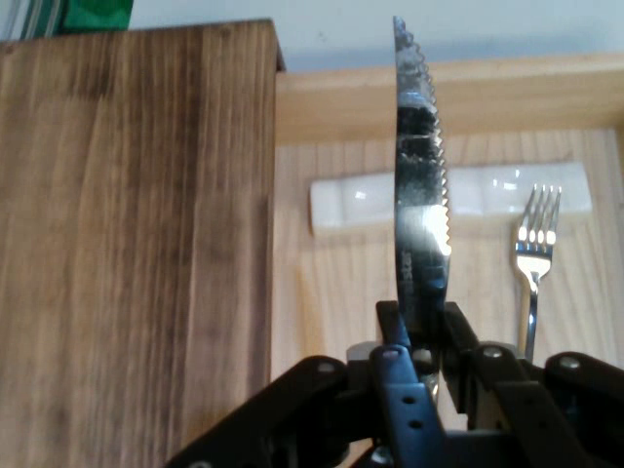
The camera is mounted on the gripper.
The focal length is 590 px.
### Kindly provide the distance between the white blocks located at (356, 205) and the fork located at (536, 245).
Best guess: 0.14 meters.

### Checking: how far is the spot at pixel (142, 256) from the spot at pixel (58, 228)?
Best guess: 0.06 meters.

### How far back is the fork located at (536, 245) relative to the spot at pixel (457, 379), as seen by the camera?
The gap is 0.30 meters.

### Depth reading at the white blocks located at (356, 205)?
It's about 0.47 meters away.

### For the spot at pixel (588, 311) and the spot at pixel (104, 439), whose distance to the camera is larger?
The spot at pixel (588, 311) is the farther one.

